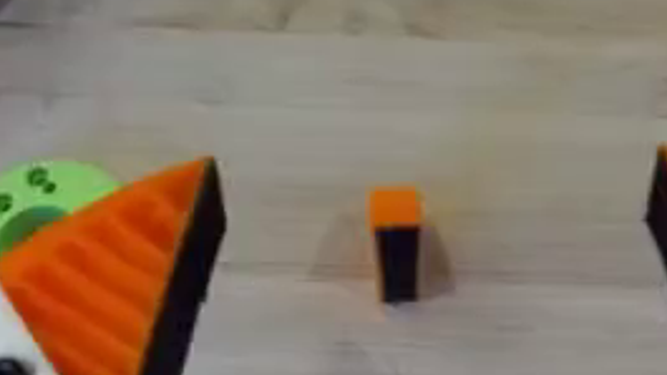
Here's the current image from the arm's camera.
distance camera the surface at (386, 255)
37.3 cm.
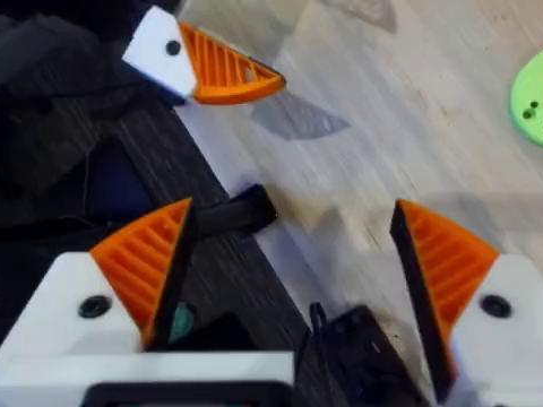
distance camera the surface at (381, 330)
41.7 cm.
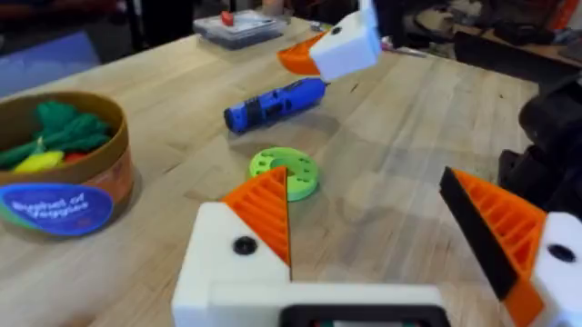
distance camera the bucket at pixel (62, 177)
26.8 cm.
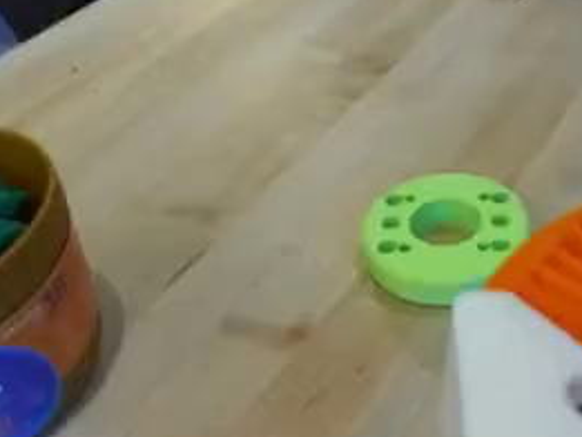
distance camera the surface at (299, 70)
60.7 cm.
